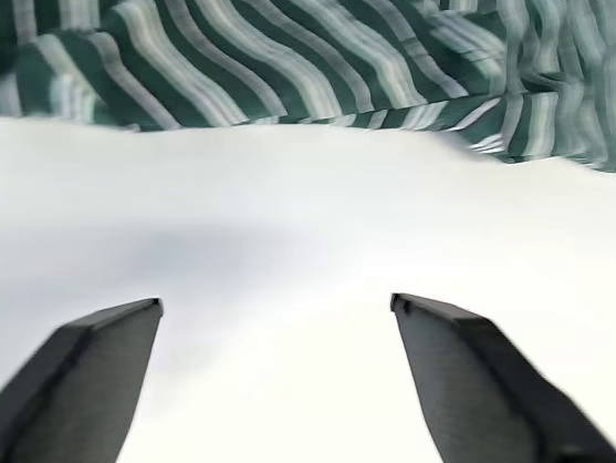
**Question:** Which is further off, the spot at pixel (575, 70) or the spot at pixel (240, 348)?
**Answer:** The spot at pixel (575, 70)

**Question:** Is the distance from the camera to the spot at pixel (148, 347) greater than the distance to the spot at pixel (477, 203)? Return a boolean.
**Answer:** False

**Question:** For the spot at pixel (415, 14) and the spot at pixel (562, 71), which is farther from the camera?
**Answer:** The spot at pixel (562, 71)

